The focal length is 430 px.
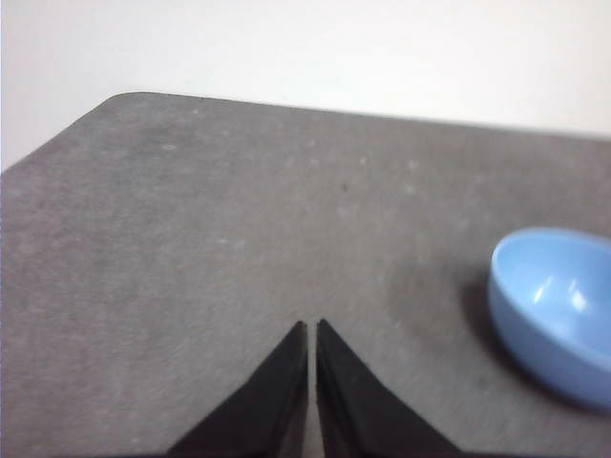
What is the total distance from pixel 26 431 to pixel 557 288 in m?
0.348

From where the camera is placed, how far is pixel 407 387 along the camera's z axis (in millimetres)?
259

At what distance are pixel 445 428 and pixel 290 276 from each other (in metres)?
0.151

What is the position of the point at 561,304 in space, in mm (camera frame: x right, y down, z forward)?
(184, 56, 322)

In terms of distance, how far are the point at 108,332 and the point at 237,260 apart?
0.354ft

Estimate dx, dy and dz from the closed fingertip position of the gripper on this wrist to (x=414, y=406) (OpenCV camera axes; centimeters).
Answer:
(5.7, 7.2, 12.5)

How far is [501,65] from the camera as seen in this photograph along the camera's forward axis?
664 millimetres

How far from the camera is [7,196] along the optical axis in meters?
0.390

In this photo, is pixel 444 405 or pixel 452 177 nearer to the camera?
pixel 444 405

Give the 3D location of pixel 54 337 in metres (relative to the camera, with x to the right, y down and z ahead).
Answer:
(-0.155, 0.065, 0.262)

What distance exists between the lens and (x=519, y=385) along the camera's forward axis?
27.1 cm

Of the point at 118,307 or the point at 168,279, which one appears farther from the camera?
the point at 168,279

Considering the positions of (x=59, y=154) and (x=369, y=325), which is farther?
(x=59, y=154)

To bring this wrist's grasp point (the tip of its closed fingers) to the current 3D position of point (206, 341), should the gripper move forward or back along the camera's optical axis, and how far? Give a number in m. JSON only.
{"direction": "forward", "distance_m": 0.149}

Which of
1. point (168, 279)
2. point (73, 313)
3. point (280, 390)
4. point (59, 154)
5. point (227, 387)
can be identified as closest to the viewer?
point (280, 390)

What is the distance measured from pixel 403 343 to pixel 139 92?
584 mm

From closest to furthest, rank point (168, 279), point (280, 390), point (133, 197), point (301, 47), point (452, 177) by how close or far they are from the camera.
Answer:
point (280, 390) → point (168, 279) → point (133, 197) → point (452, 177) → point (301, 47)

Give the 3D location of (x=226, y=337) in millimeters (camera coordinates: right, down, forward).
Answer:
(-55, 69, 277)

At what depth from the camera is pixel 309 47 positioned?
64.9 centimetres

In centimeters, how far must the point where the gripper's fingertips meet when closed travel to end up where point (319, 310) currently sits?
18.5

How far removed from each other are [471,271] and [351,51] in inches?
16.61

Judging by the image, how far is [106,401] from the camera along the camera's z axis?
9.10 inches

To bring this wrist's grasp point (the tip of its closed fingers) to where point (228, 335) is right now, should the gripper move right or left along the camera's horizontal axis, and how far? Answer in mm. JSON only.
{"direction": "left", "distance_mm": 55}

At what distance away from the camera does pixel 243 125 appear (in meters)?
0.616

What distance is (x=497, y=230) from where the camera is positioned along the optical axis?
434 millimetres

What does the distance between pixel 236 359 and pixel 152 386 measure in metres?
0.049

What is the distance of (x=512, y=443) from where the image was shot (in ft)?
0.777
